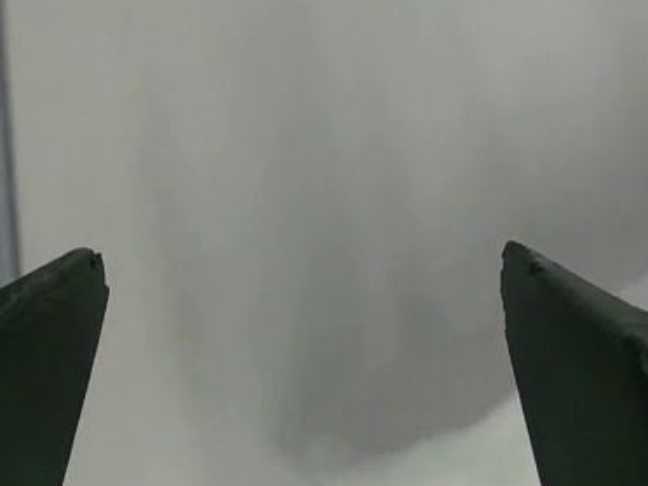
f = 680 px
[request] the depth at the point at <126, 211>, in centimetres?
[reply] 40.9
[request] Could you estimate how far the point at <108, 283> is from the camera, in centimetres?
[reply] 40.4
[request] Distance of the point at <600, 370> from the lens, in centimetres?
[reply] 10.2
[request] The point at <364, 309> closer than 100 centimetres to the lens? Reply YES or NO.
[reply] YES.
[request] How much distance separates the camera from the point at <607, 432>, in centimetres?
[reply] 10.0
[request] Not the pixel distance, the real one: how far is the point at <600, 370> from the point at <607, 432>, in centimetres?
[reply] 0.9
